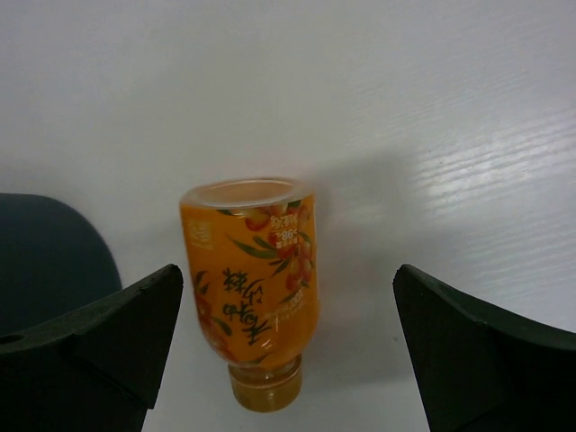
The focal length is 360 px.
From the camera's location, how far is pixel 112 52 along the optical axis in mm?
230

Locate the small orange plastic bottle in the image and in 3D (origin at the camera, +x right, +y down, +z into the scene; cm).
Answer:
(256, 270), at (-1.5, 2.0, 14.3)

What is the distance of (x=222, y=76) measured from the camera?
0.21 m

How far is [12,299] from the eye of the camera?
0.17 m

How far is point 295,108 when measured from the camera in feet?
0.66

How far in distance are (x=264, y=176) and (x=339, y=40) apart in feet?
0.28

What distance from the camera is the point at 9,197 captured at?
22.3 cm

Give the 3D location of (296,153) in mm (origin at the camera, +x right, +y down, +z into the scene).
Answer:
(1, -38, 203)

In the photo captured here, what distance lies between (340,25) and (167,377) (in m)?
0.24

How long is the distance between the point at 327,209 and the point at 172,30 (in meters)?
0.15

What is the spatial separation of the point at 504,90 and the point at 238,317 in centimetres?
16.7

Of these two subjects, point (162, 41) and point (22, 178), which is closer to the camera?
point (162, 41)

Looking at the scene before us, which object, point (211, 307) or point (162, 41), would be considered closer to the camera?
point (211, 307)

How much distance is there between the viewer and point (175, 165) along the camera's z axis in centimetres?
22.4

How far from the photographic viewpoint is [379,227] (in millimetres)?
194

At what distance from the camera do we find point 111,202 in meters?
0.24

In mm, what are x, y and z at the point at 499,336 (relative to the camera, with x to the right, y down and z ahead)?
(44, 25, 75)

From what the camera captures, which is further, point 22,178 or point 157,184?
point 22,178
